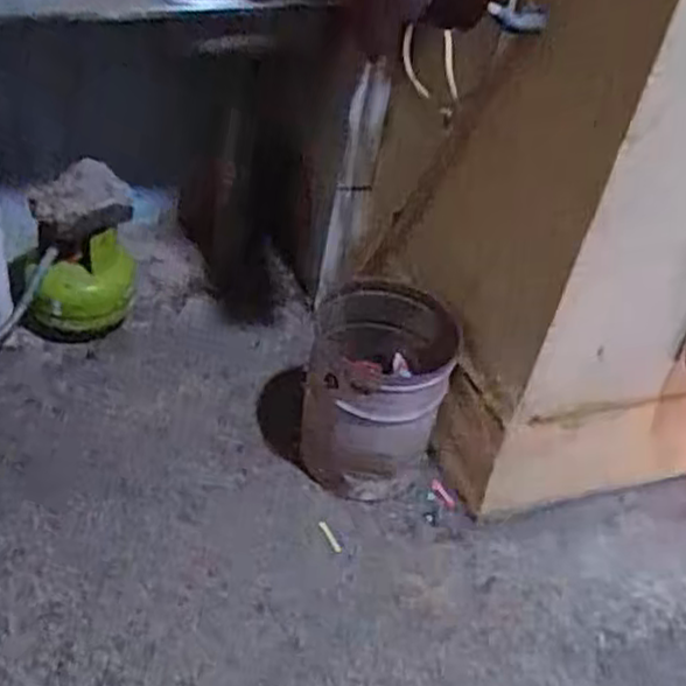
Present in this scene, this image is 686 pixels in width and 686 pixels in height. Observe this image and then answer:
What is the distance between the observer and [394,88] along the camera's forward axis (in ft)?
7.025

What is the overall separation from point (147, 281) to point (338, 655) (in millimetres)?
1107

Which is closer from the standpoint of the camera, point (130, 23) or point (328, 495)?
point (328, 495)

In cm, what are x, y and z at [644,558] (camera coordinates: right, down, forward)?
(60.3, 43.1, 174.6)

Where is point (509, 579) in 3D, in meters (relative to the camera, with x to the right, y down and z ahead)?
(0.319, 0.454, 1.665)

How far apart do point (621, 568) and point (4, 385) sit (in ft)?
4.450

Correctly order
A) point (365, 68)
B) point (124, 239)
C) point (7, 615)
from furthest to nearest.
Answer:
1. point (124, 239)
2. point (365, 68)
3. point (7, 615)

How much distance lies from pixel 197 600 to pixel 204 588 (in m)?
0.028

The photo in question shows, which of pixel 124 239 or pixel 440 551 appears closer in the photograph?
pixel 440 551

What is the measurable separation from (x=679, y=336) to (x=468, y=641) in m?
0.718

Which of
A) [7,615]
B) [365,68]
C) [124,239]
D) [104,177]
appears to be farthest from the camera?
[124,239]

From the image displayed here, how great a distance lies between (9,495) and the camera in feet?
5.567

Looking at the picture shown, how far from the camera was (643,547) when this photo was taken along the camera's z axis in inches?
69.34

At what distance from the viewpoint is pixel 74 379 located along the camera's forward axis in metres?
1.880

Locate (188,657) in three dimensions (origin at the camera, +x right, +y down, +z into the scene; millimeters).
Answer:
(-257, 522, 1414)

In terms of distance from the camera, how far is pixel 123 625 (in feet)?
4.717

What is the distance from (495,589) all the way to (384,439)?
1.183 feet

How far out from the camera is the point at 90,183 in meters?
1.826

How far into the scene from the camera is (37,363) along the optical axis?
1882 mm

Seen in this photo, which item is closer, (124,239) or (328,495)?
(328,495)

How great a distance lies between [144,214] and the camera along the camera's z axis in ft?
7.417

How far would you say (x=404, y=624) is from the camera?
1558 mm

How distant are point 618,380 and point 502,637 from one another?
1.770 ft
